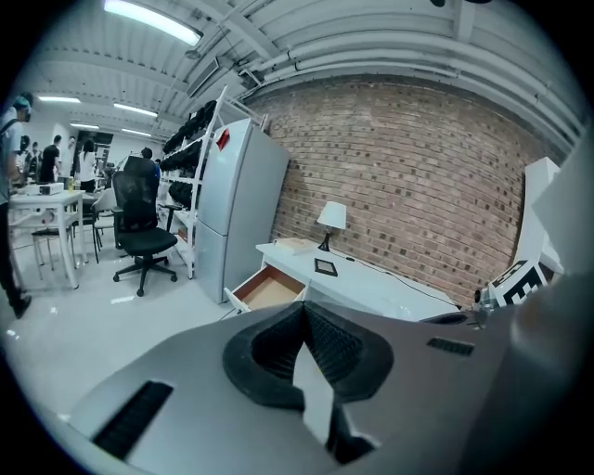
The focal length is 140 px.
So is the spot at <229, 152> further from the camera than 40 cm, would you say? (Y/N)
Y
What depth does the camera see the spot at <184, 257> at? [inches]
Roughly 52.5 in.
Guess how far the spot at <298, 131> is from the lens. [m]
Looks like 1.268 m.
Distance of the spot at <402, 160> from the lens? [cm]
It's 84.9 cm away.
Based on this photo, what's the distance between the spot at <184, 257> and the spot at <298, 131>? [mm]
It's about 1874 mm.
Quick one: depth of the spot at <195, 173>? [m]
Looks like 1.052 m.
